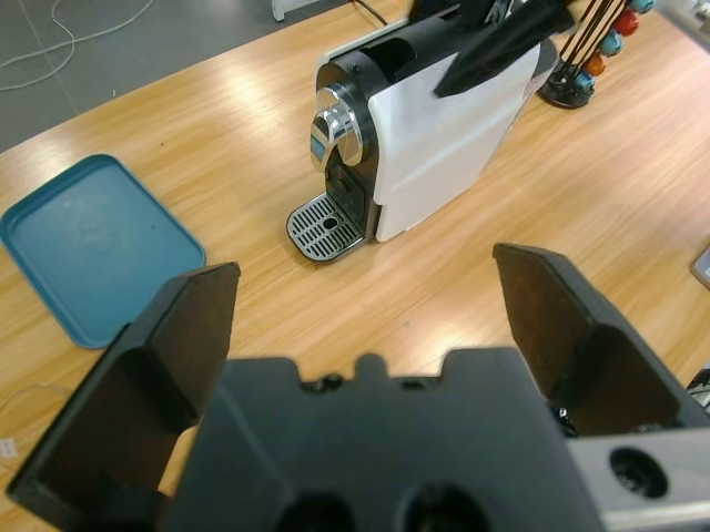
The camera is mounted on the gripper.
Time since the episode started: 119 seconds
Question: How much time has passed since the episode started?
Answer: 119 seconds

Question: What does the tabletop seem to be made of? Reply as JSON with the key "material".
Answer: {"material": "wood"}

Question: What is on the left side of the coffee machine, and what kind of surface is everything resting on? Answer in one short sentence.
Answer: A flat blue tray is to its left, and they rest on a light brown table.

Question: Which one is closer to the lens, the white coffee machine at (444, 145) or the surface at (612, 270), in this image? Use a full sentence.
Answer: For the white coffee machine at (444, 145) versus the surface at (612, 270), closer to the camera is the white coffee machine at (444, 145).

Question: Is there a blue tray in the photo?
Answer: Yes, there is.

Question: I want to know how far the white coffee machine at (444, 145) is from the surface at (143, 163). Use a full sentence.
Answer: The white coffee machine at (444, 145) and the surface at (143, 163) are 15.9 in apart.

